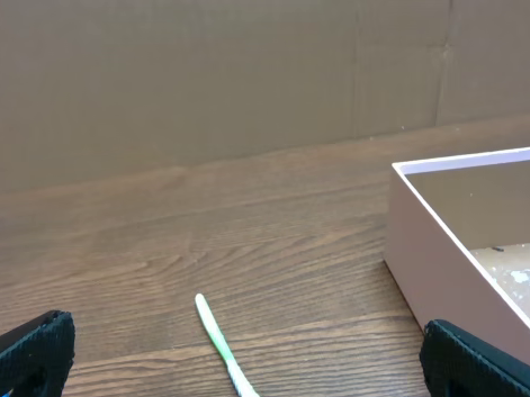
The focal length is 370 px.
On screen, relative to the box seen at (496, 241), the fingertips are lower.
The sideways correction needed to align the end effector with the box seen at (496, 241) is 237 millimetres to the right.
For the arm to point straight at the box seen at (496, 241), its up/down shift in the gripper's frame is 111 millimetres down.
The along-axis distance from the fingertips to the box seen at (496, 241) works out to 223 millimetres.
